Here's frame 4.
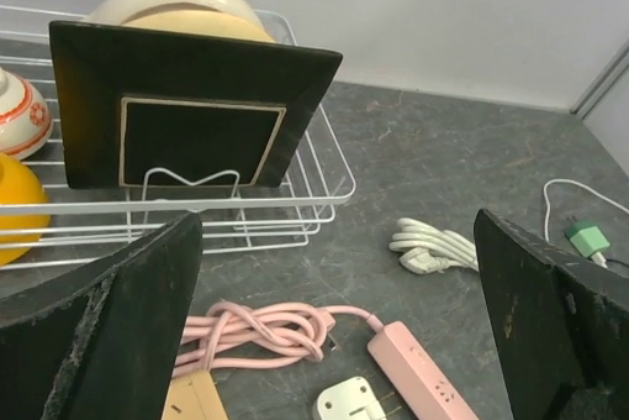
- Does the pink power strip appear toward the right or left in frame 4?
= right
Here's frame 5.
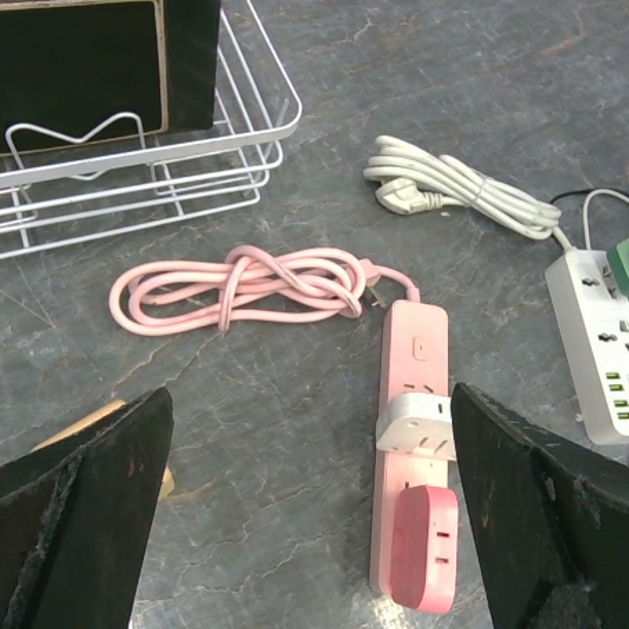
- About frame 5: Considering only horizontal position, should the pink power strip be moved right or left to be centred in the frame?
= left
